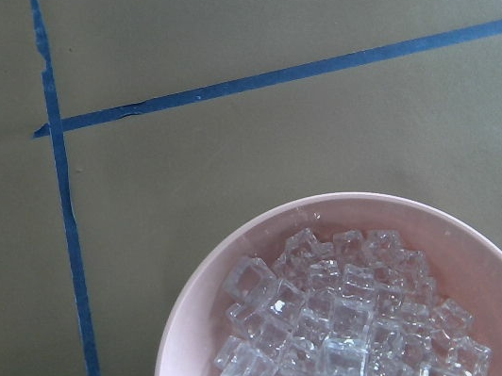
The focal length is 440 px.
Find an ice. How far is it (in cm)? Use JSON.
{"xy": [343, 362], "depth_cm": 26.4}
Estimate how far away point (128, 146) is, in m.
0.34
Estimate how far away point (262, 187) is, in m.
0.33
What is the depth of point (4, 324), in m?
0.33
